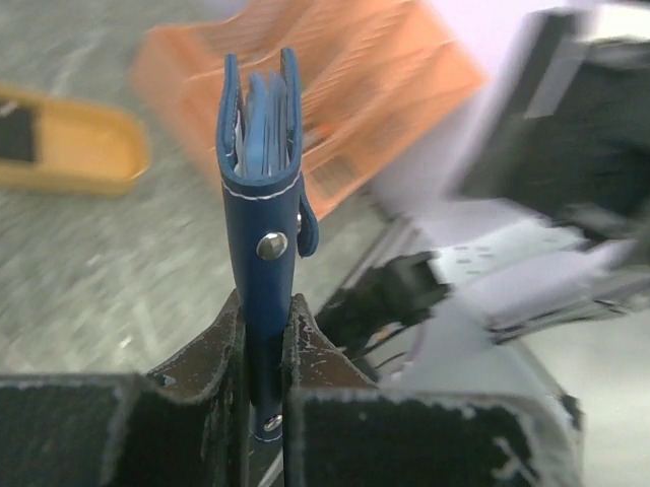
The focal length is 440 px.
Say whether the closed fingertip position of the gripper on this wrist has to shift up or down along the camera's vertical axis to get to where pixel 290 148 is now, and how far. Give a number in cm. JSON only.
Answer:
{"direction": "up", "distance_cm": 3.8}

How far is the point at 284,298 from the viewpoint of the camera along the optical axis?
10.3 cm

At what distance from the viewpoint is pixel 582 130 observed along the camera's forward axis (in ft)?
0.776

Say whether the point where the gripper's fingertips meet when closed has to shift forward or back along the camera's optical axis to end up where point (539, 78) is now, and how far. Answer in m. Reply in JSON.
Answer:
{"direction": "forward", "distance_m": 0.080}

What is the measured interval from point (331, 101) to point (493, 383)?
0.586 metres

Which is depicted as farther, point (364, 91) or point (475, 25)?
point (364, 91)

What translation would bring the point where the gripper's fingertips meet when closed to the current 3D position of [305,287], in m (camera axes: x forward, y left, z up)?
(0.477, 0.012, -0.045)

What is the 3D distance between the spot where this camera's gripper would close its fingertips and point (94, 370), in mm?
338

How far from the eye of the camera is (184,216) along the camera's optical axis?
0.549 meters

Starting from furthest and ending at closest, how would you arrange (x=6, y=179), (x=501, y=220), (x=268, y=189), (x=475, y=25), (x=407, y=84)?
(x=501, y=220)
(x=407, y=84)
(x=475, y=25)
(x=6, y=179)
(x=268, y=189)

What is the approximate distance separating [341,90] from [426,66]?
15.1 centimetres

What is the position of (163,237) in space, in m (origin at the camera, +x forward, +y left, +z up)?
(0.514, 0.195, 0.007)

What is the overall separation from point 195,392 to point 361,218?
0.729m

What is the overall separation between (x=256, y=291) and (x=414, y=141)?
746 mm

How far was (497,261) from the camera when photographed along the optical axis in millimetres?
552

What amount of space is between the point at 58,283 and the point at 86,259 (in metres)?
0.040

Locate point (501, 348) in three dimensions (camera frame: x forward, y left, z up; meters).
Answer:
(0.881, -0.343, -0.206)

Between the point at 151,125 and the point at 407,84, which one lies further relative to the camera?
the point at 407,84

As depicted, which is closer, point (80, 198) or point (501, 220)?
point (80, 198)

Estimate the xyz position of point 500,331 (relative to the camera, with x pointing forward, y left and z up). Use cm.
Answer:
(86.9, -33.6, -17.0)

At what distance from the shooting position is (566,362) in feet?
3.513

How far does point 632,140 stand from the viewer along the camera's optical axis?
0.745ft

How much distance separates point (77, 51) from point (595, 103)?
0.604 metres

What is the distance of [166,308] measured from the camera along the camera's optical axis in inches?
18.66

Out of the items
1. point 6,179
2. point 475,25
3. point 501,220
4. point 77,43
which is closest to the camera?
point 6,179

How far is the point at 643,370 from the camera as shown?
103.2cm

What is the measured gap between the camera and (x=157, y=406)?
3.6cm
